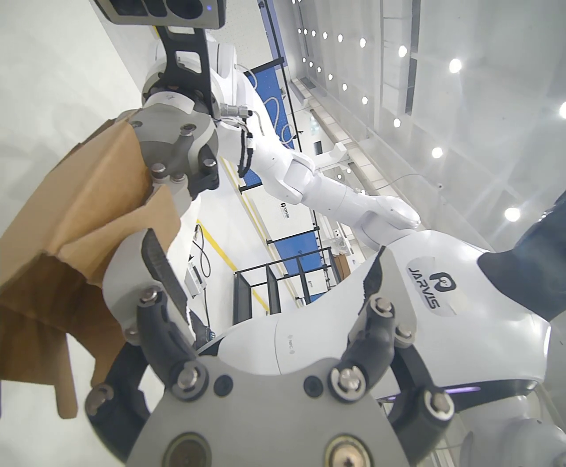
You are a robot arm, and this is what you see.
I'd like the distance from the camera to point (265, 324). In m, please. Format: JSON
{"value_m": 0.5}
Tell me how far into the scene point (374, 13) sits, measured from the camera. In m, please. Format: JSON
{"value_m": 3.6}
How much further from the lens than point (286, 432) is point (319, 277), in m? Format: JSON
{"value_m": 3.9}
